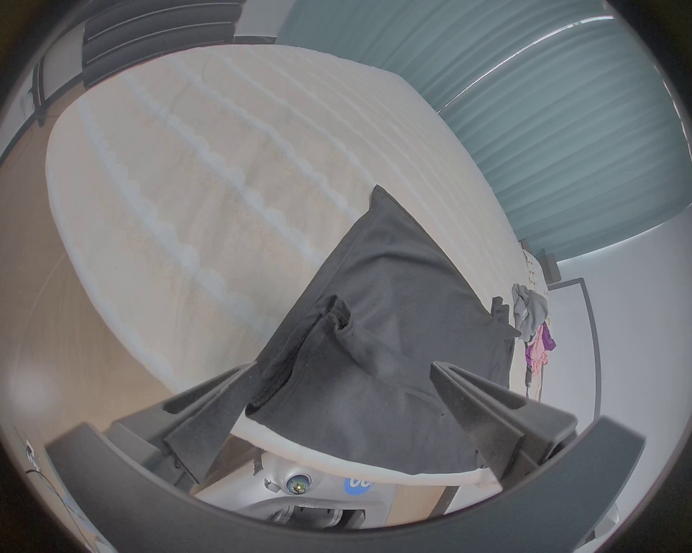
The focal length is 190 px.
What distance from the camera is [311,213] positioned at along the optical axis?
18.3cm

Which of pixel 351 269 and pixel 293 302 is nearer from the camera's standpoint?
pixel 293 302

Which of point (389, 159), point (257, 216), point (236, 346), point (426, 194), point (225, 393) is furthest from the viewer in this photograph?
point (426, 194)

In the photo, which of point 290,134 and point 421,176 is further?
point 421,176

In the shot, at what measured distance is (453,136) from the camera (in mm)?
815

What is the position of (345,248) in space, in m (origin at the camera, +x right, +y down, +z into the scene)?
(0.000, -0.029, 0.191)

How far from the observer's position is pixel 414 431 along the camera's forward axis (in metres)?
0.175

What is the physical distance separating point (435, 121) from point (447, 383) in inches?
42.05

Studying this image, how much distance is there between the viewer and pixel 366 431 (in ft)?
0.489

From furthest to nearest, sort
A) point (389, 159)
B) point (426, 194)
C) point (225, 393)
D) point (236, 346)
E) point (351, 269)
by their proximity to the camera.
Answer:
1. point (426, 194)
2. point (389, 159)
3. point (351, 269)
4. point (236, 346)
5. point (225, 393)

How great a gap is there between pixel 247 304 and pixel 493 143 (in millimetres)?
1715

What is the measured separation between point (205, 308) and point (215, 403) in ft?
0.279

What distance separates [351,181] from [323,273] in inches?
5.36

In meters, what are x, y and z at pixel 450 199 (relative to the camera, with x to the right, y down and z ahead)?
(0.260, -0.189, 0.406)

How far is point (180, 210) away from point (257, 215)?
0.067 metres

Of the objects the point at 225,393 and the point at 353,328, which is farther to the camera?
the point at 353,328

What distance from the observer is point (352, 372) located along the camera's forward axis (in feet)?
0.513

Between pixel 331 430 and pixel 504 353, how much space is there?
486 millimetres

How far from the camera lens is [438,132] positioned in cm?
61.5

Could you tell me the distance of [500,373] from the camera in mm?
349

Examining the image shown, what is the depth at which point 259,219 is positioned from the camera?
6.02 inches

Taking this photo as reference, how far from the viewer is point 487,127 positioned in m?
0.895

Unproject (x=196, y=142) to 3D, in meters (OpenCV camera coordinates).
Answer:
(-0.146, -0.132, 0.129)
